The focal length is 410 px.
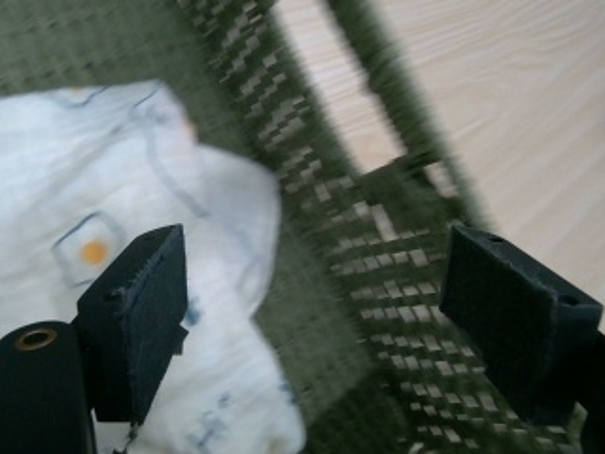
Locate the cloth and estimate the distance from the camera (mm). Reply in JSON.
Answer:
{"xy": [67, 284], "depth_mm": 160}

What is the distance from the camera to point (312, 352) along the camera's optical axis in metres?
0.228

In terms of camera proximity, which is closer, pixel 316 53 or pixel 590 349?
pixel 590 349

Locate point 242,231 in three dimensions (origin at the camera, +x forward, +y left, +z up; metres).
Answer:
(0.214, 0.031, -0.002)

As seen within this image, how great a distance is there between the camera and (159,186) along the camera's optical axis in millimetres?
182

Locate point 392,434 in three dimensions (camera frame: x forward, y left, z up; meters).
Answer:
(0.241, -0.052, -0.121)

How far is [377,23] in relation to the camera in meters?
0.139

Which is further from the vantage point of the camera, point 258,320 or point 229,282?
point 258,320

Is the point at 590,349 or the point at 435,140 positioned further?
the point at 435,140

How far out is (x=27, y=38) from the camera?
189 millimetres

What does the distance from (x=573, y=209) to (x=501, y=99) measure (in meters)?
0.119

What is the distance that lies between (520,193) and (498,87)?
0.315 feet

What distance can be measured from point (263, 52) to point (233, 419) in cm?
16.1

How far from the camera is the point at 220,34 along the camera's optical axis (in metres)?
0.214

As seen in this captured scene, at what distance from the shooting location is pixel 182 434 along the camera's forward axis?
14.2 cm

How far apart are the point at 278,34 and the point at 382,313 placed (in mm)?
144

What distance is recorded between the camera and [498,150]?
1.141ft

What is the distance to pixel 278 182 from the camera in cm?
23.4
